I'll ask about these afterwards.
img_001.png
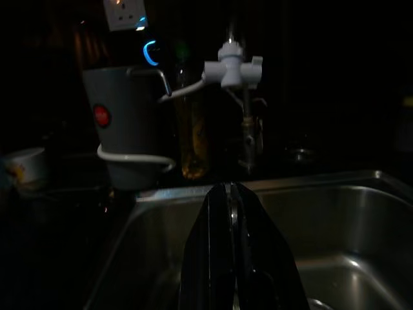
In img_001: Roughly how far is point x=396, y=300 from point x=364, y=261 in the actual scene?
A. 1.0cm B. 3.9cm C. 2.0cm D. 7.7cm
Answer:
D
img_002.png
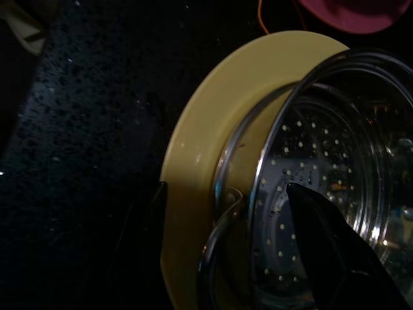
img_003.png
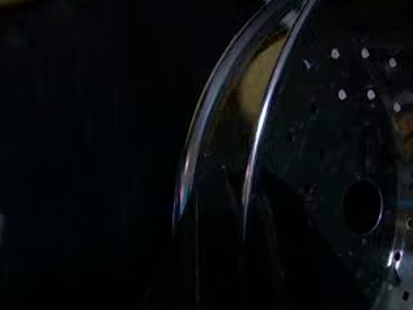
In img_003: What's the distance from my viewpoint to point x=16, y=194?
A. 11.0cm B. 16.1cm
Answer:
B
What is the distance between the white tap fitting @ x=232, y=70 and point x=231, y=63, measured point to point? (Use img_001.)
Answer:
1.0cm
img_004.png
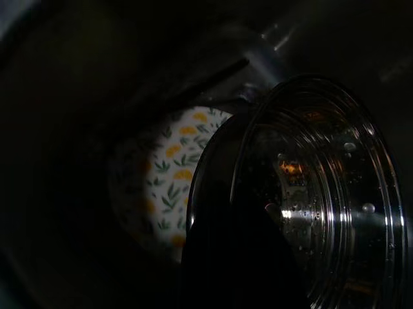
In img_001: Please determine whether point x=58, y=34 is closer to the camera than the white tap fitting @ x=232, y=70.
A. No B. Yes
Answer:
A
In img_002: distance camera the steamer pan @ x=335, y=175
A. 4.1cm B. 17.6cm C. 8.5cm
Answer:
B
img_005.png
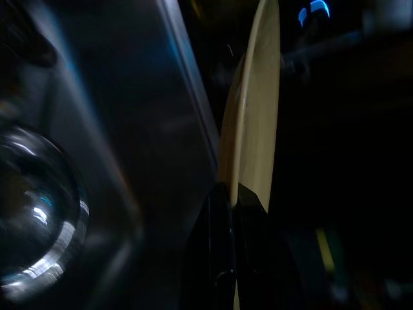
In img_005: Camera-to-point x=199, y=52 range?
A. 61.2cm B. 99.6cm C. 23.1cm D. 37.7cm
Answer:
D
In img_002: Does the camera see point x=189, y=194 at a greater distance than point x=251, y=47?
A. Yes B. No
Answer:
B
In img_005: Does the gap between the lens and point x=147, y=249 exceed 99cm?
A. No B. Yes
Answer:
A
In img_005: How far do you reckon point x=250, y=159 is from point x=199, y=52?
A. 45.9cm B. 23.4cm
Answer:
B
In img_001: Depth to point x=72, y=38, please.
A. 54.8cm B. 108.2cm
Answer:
A
